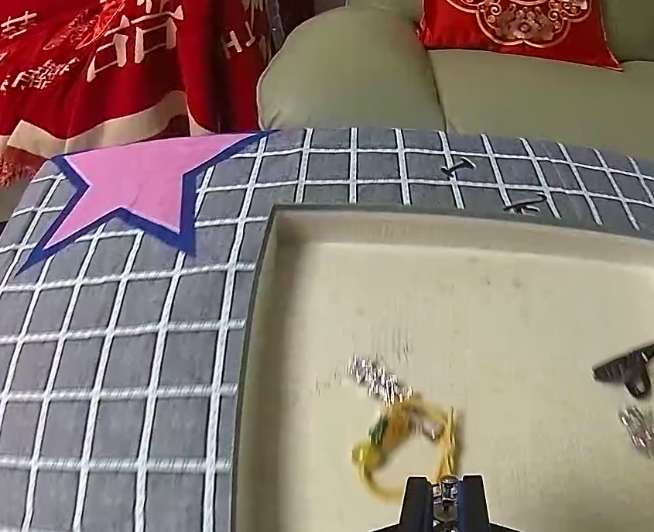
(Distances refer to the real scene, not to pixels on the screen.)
Query: Between point <574, 230> and point <199, 152>, what's the distance?
Result: 30.7 cm
Query: I'd like the distance from the camera to point <540, 309>.
Result: 27.9 cm
Query: Estimate depth: point <208, 426>.
Result: 24.1 cm
Query: From where this photo was taken, how far away is point <490, 231>?
Result: 29.9 cm
Query: Is point <263, 478> less than 8.6 cm away from where the picture was taken? Answer yes or no.
Result: No
Query: Is the separation between point <199, 152> and the camera under 20 cm? Answer yes or no.
Result: No
